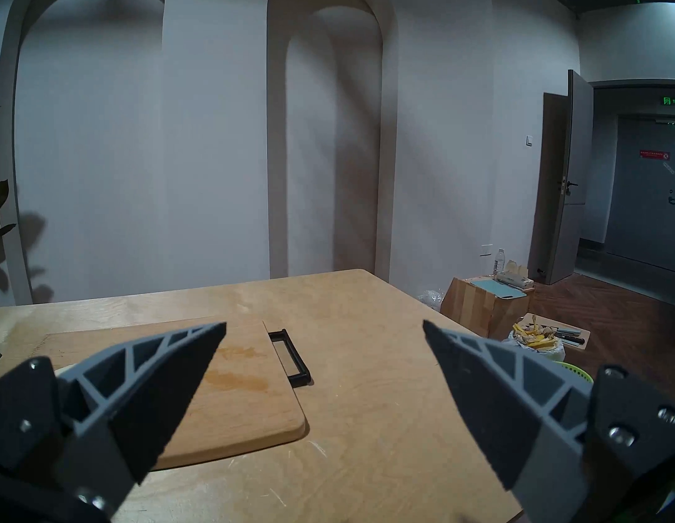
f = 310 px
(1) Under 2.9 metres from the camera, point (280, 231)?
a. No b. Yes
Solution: b.
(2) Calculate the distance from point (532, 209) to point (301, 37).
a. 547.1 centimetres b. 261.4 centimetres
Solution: b.
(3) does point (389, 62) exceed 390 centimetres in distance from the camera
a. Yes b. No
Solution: b.
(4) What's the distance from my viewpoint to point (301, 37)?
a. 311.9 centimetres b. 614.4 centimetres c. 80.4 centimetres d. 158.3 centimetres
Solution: d.
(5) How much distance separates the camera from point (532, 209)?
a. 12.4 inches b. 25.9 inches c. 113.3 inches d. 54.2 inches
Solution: c.
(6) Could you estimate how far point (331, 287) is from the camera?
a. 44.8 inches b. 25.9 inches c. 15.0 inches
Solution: b.
